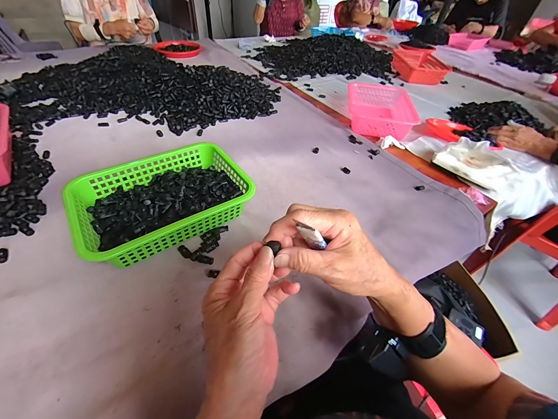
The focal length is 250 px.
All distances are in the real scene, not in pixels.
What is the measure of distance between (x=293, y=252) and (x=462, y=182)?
68.0 centimetres

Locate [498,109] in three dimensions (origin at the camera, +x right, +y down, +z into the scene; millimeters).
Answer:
(890, -407, 1017)

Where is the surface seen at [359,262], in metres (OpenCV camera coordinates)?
(0.072, 0.047, 0.224)

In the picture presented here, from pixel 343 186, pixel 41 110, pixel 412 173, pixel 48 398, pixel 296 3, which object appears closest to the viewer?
pixel 48 398

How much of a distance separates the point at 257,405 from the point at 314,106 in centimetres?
97.5

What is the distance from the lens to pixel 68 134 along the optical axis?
0.732m

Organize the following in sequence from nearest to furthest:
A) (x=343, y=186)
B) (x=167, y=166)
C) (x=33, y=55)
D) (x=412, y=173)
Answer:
(x=167, y=166), (x=343, y=186), (x=412, y=173), (x=33, y=55)

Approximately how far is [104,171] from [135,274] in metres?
0.220

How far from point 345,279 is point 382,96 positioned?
101.7 cm

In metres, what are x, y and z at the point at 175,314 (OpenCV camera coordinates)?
(-0.159, 0.161, 0.385)

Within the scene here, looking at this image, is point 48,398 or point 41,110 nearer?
point 48,398

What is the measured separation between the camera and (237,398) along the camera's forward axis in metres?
0.177

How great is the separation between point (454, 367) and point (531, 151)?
95.1cm

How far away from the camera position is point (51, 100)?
0.918 meters

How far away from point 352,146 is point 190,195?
1.741 feet

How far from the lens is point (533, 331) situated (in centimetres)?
117.9

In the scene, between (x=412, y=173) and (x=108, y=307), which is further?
(x=412, y=173)

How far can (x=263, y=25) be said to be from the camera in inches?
88.44

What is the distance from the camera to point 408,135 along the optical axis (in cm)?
87.0

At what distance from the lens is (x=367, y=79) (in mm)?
1358

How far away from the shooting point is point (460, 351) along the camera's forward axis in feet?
0.930

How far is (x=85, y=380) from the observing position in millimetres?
321

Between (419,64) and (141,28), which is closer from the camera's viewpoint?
(141,28)
